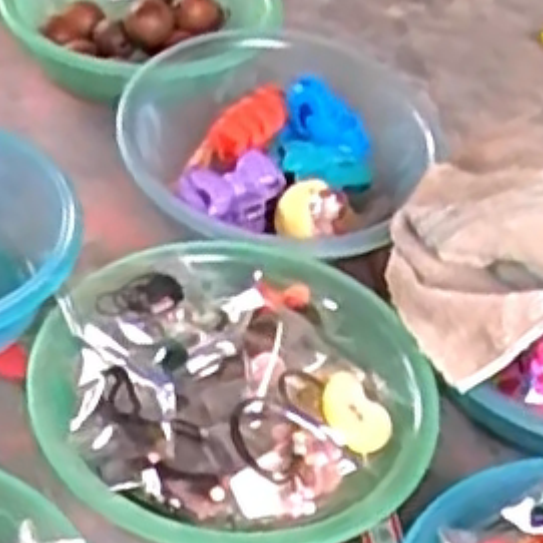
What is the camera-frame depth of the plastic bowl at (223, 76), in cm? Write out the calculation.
Opposite edges: (115, 142), (438, 142)
Physical size across the view ~ 24.2 cm
Size in the image = 438 - 115 = 323 px
Focal length ~ 1150 px
Depth = focal length * physical size / size in the image = 1150 * 24.2 / 323 = 86.2 cm
